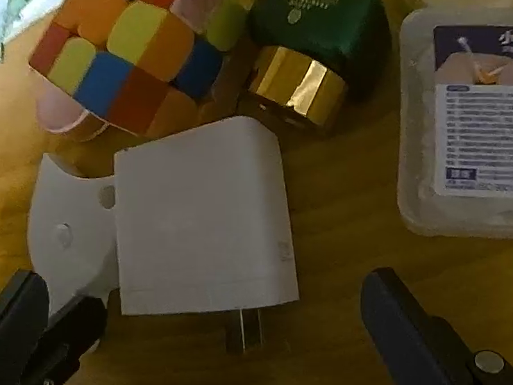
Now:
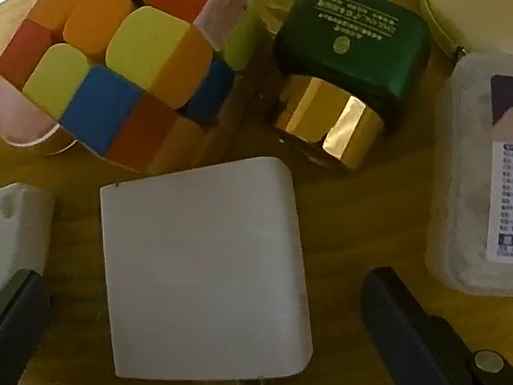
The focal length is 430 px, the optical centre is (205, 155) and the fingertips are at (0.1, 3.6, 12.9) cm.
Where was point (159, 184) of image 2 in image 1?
[158, 146]
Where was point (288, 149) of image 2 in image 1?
[269, 115]
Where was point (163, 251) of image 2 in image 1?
[161, 201]
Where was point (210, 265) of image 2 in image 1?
[198, 210]
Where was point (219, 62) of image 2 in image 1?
[203, 43]
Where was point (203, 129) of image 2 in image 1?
[196, 102]
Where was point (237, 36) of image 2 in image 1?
[217, 21]
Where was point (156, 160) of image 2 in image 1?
[153, 125]
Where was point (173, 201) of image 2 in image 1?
[169, 160]
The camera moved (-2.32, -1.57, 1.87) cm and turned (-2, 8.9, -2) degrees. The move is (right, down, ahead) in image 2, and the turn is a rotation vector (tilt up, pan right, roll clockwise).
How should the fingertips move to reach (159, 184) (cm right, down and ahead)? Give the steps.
In image 1: (158, 146)
Lens distortion: small
Without the rotation = (158, 146) rotated by (2, -8.9, 2) degrees = (89, 128)
Shift in x = 89 − 159 = -70 px
Pixels from centre = 89 − 205 = -116 px
Depth = (focal length × move right − pixels from centre × move ahead) / shift = (430 × (-2.32) − (-116) × 1.87) / (-70) = (-997.6 − (-216.92)) / (-70) = -780.68 / (-70) = 11.2 cm
Right of the camera = (x − centre x) × depth / focal length = (159 − 205) × 11.2 / 430 = -1.2 cm
Down from the camera = (y − centre y) × depth / focal length = (184 − 155) × 11.2 / 430 = 0.8 cm
Offset = (right, down, depth) − fingertips = (-1.2, 0.8, 11.2) − (0.1, 3.6, 12.9) = (-1.3, -2.8, -1.7) cm
Between the fingers? no
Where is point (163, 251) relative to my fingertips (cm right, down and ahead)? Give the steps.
In image 1: (161, 201)
Lens distortion: small
Without the rotation = (161, 201) rotated by (2, -8.9, 2) degrees = (91, 184)
Shift in x = 91 − 163 = -72 px
Pixels from centre = 91 − 205 = -114 px
Depth = (focal length × move right − pixels from centre × move ahead) / shift = (430 × (-2.32) − (-114) × 1.87) / (-72) = (-997.6 − (-213.18)) / (-72) = -784.42 / (-72) = 10.9 cm
Right of the camera = (x − centre x) × depth / focal length = (163 − 205) × 10.9 / 430 = -1.1 cm
Down from the camera = (y − centre y) × depth / focal length = (251 − 155) × 10.9 / 430 = 2.4 cm
Offset = (right, down, depth) − fingertips = (-1.1, 2.4, 10.9) − (0.1, 3.6, 12.9) = (-1.2, -1.2, -2.0) cm
Between the fingers? maybe
